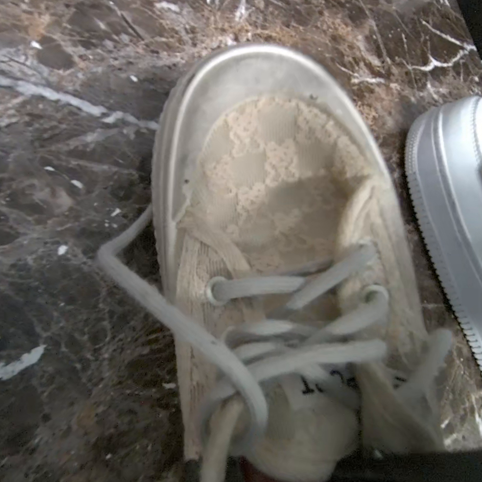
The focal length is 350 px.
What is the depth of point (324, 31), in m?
0.278
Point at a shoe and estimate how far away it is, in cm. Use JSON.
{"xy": [271, 198], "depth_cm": 13.5}
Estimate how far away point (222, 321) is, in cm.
11.2
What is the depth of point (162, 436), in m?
0.149
